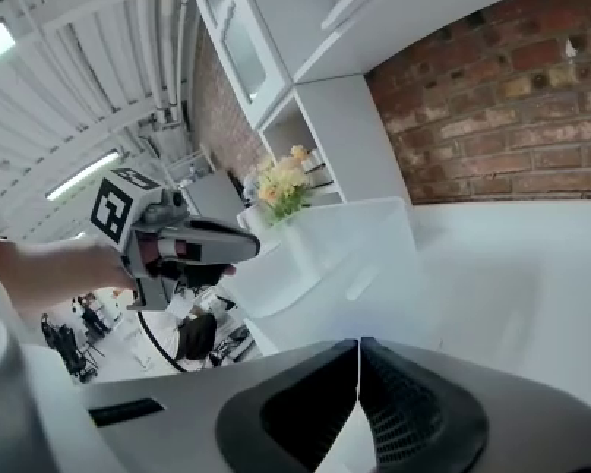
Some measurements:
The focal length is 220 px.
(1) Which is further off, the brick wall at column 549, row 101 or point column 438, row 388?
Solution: The brick wall at column 549, row 101
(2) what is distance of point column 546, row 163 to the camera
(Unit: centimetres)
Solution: About 28 cm
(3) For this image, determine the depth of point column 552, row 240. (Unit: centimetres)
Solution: About 26 cm
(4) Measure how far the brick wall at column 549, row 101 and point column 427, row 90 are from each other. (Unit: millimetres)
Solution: About 303 mm
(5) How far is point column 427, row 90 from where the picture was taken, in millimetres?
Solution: About 445 mm
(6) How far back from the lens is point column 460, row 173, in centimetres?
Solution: About 49 cm
